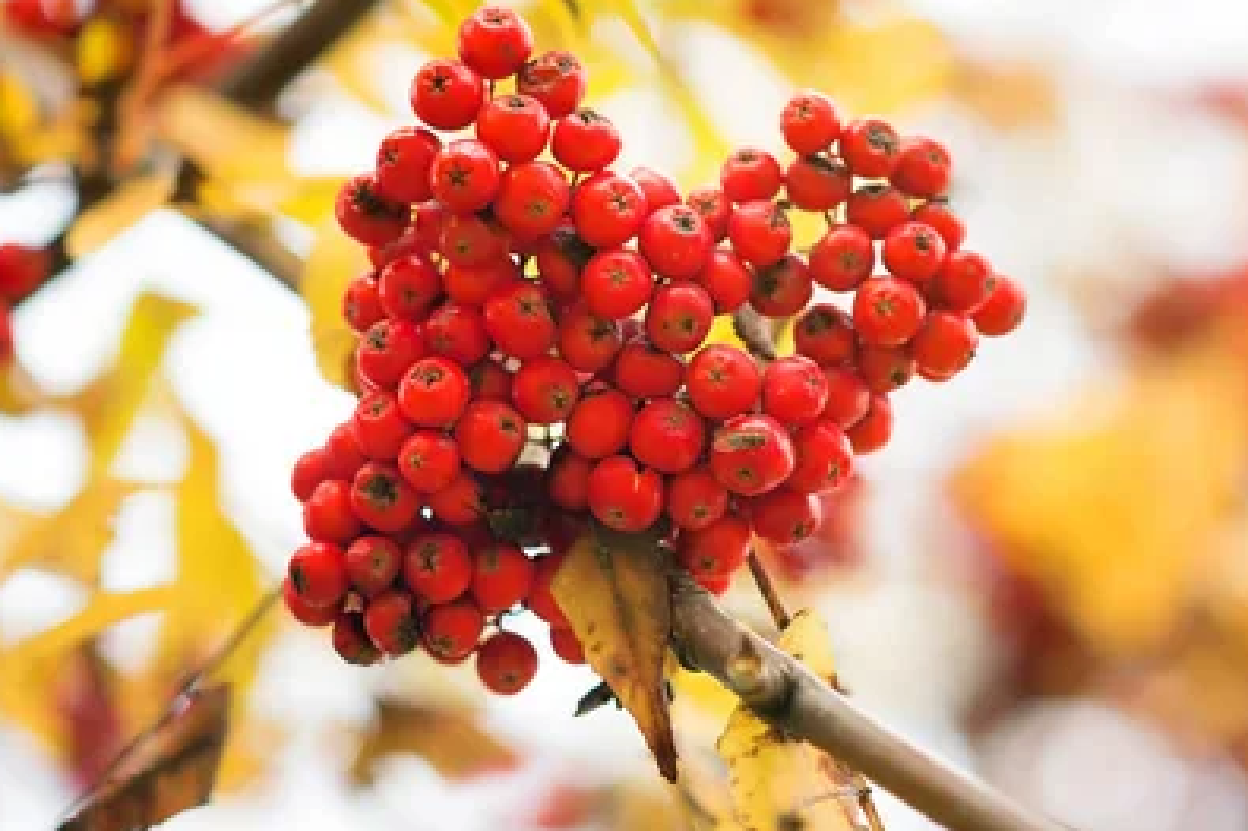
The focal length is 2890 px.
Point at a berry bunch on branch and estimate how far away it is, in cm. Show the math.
Pixel: (608, 349)
Edge pixels: (304, 507), (949, 172)
Size in the image = √((949 − 304)² + (507 − 172)²) = 727 px
Real size ≈ 8.8 cm
Depth = focal length × real size / size in the image = 2890 × 8.8 / 727 = 35.0 cm
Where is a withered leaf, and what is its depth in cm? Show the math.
Pixel: (624, 627)
Edge pixels: (595, 529), (671, 778)
Size in the image = √((671 − 595)² + (778 − 529)²) = 260 px
Real size ≈ 3.0 cm
Depth = focal length × real size / size in the image = 2890 × 3.0 / 260 = 33.3 cm
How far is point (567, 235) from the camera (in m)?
0.35
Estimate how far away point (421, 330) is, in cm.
35.0
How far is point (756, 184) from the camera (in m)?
0.36
